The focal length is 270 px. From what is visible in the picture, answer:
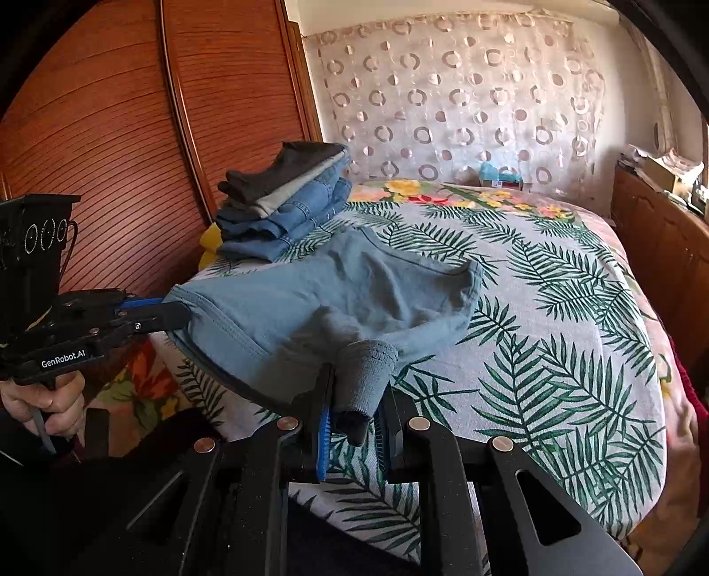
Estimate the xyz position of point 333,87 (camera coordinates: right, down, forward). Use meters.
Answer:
(-0.159, -1.720, 1.698)

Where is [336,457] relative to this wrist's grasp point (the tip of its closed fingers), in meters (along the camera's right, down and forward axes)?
(-0.014, 0.083, 0.058)

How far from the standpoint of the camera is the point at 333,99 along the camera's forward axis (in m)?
1.77

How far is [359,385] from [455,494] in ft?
0.17

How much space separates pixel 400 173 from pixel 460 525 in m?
2.24

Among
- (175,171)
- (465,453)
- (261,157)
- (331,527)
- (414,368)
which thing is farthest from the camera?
(261,157)

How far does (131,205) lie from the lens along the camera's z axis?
0.64 meters

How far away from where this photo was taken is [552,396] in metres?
0.18

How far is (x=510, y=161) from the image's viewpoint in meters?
1.53

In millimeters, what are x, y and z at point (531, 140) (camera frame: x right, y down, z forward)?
(1246, -1133, 1357)

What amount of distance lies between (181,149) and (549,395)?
1.18 metres

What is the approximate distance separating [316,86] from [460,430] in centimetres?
248.0

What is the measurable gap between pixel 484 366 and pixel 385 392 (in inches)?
6.75

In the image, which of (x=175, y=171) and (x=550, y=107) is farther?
(x=550, y=107)

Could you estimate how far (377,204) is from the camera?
0.59 m

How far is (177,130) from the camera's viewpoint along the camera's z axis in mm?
700

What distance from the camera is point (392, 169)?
1.99m

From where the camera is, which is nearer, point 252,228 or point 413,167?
point 252,228

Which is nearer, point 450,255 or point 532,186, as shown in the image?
point 450,255

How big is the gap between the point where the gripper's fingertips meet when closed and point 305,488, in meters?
0.12

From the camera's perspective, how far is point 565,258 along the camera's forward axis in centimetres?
32.3

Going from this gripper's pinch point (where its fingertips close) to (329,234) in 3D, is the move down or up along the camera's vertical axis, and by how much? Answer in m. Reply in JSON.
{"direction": "up", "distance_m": 0.165}

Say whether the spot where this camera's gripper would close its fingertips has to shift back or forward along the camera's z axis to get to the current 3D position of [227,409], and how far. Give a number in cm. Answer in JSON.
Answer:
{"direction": "forward", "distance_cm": 10.4}

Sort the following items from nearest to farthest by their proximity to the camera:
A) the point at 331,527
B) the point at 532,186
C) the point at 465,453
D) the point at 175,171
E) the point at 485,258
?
the point at 465,453, the point at 331,527, the point at 485,258, the point at 175,171, the point at 532,186

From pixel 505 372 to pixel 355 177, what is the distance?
88.90 inches

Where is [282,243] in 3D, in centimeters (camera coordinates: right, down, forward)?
(-12.4, -10.4, 46.4)

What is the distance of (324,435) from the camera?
7.6 centimetres
